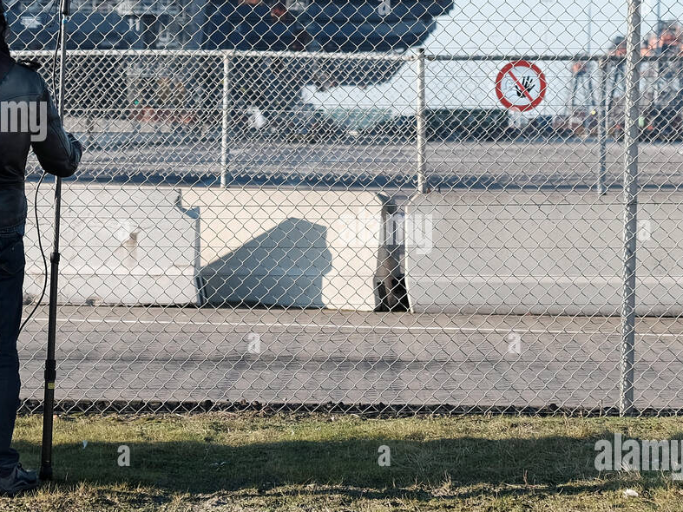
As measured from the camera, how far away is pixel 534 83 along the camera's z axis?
8490 millimetres

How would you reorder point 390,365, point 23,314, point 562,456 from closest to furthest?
point 562,456 < point 390,365 < point 23,314

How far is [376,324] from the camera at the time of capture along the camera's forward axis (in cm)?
905

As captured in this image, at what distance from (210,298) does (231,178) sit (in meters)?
6.93

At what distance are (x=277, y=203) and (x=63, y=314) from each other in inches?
83.6

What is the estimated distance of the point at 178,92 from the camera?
15.9 m

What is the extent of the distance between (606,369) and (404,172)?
7.21 meters

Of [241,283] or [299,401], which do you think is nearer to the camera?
[299,401]

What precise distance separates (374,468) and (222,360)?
277 centimetres

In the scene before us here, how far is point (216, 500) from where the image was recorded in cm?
478

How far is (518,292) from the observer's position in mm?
9311

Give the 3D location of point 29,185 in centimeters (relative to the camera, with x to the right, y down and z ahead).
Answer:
(-349, -79, 1245)

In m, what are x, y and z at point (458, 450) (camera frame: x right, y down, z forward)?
(0.59, 0.98, 5.50)

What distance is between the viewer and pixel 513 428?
596 centimetres

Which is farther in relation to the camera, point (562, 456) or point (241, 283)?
point (241, 283)

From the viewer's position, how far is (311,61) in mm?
15931

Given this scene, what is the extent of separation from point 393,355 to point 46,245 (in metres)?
3.30

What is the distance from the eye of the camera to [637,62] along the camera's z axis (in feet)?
19.6

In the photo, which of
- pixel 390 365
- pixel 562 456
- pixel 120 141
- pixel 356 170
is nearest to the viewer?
pixel 562 456

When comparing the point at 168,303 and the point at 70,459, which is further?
the point at 168,303

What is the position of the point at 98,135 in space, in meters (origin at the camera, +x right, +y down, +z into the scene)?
(-4.07, -2.02, 18.65)

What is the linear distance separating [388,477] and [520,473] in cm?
63

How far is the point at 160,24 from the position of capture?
3448 centimetres
